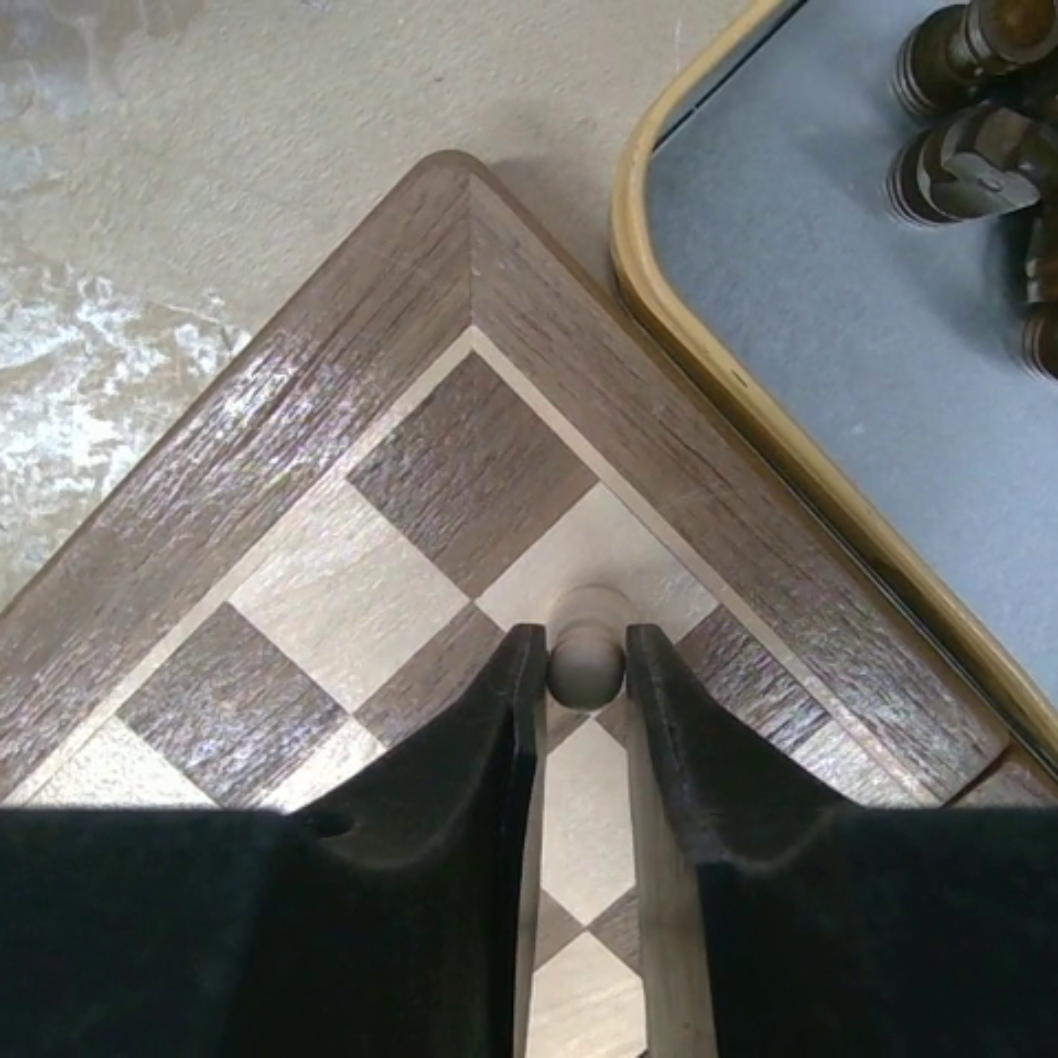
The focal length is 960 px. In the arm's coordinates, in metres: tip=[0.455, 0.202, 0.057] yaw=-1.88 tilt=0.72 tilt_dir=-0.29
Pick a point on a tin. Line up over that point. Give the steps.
Tin: at (1010, 505)
Spot straight below the gripper: (585, 642)
Offset right in the image ≈ 0.082 m
Offset up in the image ≈ 0.017 m
Image right, in the arm's axes = (cos(yaw), sin(yaw)) = (cos(-1.88), sin(-1.88)) = (-0.304, -0.953)
Image up, in the arm's axes = (-sin(yaw), cos(yaw)) = (0.953, -0.304)
Move = offset right × image right + offset up × image up = 0.082 × (-0.304, -0.953) + 0.017 × (0.953, -0.304) = (-0.009, -0.083) m
Goal = tip + move = (0.455, 0.202) + (-0.009, -0.083) = (0.446, 0.119) m
Length of the move = √((-0.009)² + (-0.083)²) = 0.083 m
Lined up to begin with (within 0.02 m)? 0.083 ≥ 0.02, so no
